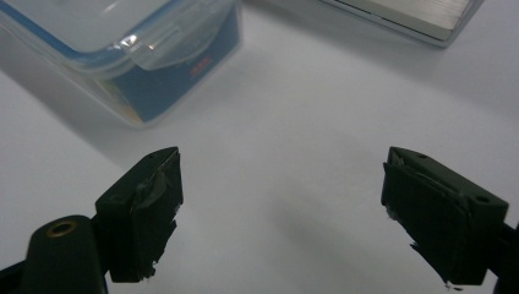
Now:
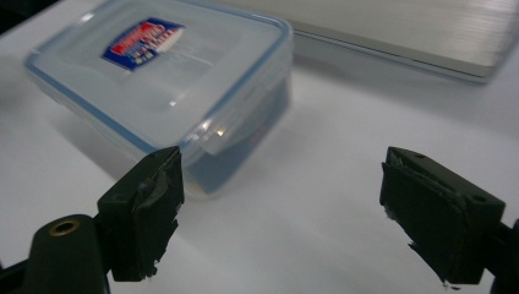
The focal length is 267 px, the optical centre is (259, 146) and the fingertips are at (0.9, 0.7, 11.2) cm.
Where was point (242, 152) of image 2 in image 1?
[183, 85]
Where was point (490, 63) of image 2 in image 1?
[452, 27]
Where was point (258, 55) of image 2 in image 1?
out of view
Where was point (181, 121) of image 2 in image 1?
[110, 29]
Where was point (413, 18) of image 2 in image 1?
out of view
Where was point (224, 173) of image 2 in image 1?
[164, 104]
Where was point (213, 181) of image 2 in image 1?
[149, 108]
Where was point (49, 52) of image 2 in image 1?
out of view
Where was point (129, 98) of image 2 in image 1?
[53, 3]
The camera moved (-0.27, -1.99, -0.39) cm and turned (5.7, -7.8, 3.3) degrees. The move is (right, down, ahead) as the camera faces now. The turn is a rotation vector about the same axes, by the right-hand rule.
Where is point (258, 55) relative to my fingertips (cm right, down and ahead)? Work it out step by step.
Match in image 1: out of view, so can't triangulate
Estimated depth ≈ 15.7 cm
Right of the camera = (x - centre x) × depth / focal length = (258 - 259) × 15.7 / 267 = -0.1 cm
Down from the camera = (y - centre y) × depth / focal length = (55 - 146) × 15.7 / 267 = -5.4 cm
From the fingertips = (right, down, depth) - fingertips = (-0.1, -5.4, 15.7) - (0.9, 0.7, 11.2) = (-1.0, -6.1, 4.5) cm
Between the fingers? no
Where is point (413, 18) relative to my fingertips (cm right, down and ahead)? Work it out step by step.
Match in image 1: out of view, so can't triangulate
Estimated depth ≈ 22.8 cm
Right of the camera ≈ 13.3 cm
Down from the camera ≈ -11.0 cm
From the fingertips = (right, down, depth) - fingertips = (13.3, -11.0, 22.8) - (0.9, 0.7, 11.2) = (12.4, -11.7, 11.6) cm
Between the fingers? no
